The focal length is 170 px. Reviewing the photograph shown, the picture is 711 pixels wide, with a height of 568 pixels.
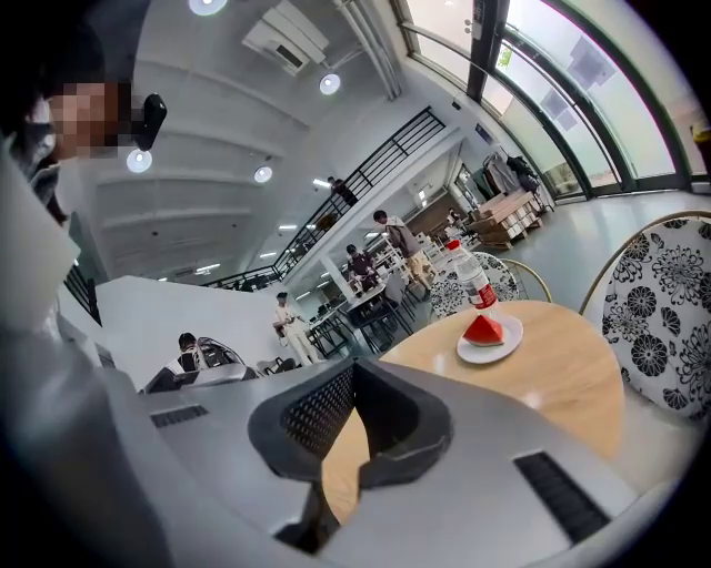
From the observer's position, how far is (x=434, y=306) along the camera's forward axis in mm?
749

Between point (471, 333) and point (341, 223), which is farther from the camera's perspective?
point (341, 223)

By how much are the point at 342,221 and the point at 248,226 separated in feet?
10.839

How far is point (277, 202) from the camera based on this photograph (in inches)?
188.62

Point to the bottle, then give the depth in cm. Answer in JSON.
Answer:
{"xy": [471, 283], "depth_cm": 35.6}

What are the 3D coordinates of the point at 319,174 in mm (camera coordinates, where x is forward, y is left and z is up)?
(4571, 1111, 3129)

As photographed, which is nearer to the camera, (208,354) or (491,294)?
(491,294)

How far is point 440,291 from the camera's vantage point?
73.7cm

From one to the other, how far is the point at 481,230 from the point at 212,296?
207.58 inches

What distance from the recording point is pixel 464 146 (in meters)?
2.906

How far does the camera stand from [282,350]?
3233 millimetres

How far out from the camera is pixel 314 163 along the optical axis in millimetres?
4288

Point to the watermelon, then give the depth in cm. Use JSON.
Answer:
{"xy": [481, 328], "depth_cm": 28.6}

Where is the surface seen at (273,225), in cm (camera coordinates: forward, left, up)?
(533.4, 283.6, 180.3)

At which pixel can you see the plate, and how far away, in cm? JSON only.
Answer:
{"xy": [498, 353], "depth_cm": 24.8}

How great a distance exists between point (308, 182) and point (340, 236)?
2.025m

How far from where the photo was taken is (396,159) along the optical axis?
356.6 cm

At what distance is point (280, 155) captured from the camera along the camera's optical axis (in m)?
3.766

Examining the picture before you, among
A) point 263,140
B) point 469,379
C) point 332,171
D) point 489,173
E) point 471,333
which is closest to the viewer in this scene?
point 469,379

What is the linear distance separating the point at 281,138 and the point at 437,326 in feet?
17.439
